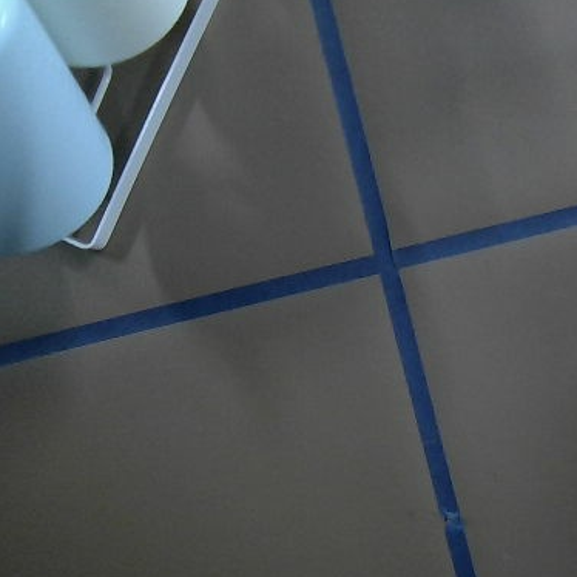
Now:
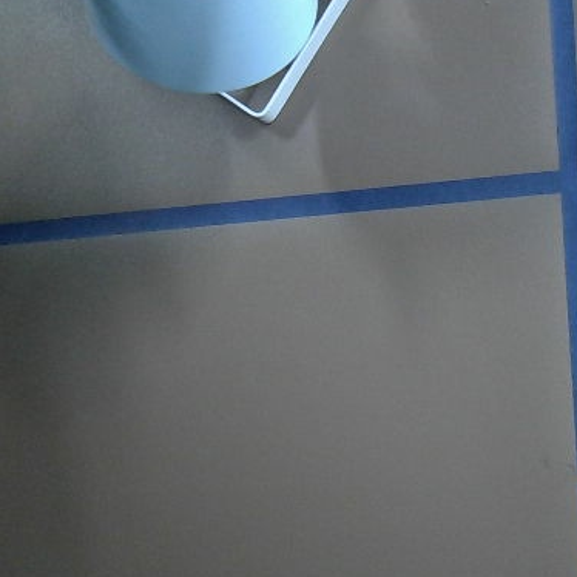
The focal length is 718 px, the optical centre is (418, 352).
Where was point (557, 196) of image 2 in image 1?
[377, 277]
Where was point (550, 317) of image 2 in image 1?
[390, 384]
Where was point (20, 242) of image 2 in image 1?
out of view
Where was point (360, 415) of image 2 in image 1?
[232, 505]
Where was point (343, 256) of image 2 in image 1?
[191, 361]
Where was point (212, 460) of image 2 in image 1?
[97, 574]
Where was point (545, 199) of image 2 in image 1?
[366, 281]
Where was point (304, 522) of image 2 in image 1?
out of view
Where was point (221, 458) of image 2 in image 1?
[105, 571]
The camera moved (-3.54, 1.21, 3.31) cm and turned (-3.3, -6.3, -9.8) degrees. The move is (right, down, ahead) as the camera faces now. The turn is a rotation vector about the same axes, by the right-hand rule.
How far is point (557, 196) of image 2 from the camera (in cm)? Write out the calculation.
In image 1: (377, 277)
Lens distortion: small
Corrected for the turn = (377, 277) rotated by (3.3, 6.3, 9.8) degrees = (473, 236)
Shift in x = 473 − 557 = -84 px
Pixels from centre = 473 − 418 = 55 px
Depth = (focal length × move right − pixels from centre × move ahead) / shift = (718 × (-3.54) − 55 × 3.31) / (-84) = (-2541.72 − 182.05) / (-84) = -2723.77 / (-84) = 32.4 cm
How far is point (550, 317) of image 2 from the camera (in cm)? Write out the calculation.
In image 1: (390, 384)
Lens distortion: small
Corrected for the turn = (390, 384) rotated by (3.3, 6.3, 9.8) degrees = (467, 344)
Shift in x = 467 − 550 = -83 px
Pixels from centre = 467 − 418 = 49 px
Depth = (focal length × move right − pixels from centre × move ahead) / shift = (718 × (-3.54) − 49 × 3.31) / (-83) = (-2541.72 − 162.19) / (-83) = -2703.91 / (-83) = 32.6 cm
